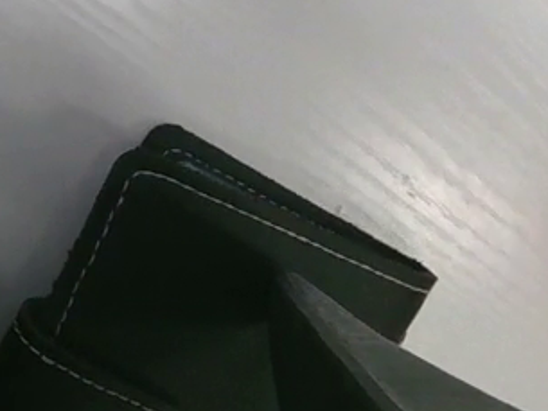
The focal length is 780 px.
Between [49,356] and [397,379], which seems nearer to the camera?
[397,379]

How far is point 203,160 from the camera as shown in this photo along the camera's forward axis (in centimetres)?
15.0

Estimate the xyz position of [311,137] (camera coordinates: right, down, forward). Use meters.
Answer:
(0.007, -0.014, 0.165)

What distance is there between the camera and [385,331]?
0.164 metres

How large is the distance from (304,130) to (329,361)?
73 mm

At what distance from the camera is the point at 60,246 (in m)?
0.149

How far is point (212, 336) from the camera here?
0.152 metres

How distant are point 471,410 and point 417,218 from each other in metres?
0.101

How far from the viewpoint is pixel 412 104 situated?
173 millimetres

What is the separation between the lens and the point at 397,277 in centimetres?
16.1

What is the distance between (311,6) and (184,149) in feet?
0.126

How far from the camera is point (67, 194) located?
5.78 inches

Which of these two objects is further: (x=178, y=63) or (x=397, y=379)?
(x=178, y=63)

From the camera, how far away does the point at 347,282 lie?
6.17 inches

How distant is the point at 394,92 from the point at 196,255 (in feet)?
0.187

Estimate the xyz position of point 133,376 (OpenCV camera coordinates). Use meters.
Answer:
(-0.027, 0.033, 0.148)

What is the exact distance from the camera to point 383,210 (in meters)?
0.179

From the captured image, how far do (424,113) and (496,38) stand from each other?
22 millimetres

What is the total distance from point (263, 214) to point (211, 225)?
0.034 feet

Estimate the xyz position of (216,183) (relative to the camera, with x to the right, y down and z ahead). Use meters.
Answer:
(-0.011, -0.004, 0.145)
